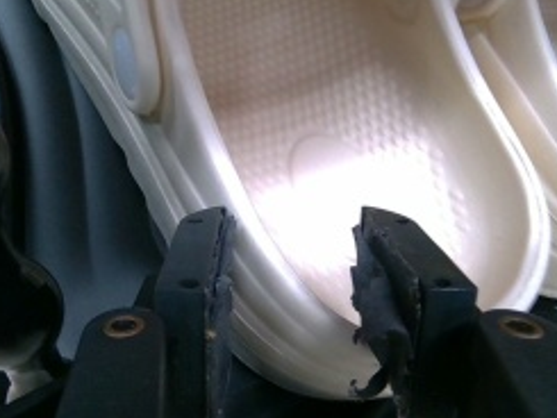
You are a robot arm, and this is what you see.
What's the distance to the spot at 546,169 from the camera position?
Approx. 5.6 inches.
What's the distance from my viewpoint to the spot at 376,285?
Approx. 3.5 inches.
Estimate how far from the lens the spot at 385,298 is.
Approx. 3.4 inches.
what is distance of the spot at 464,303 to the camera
Approx. 2.9 inches.
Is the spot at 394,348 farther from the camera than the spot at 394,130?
Nope.
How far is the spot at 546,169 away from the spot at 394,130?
Approx. 1.7 inches.
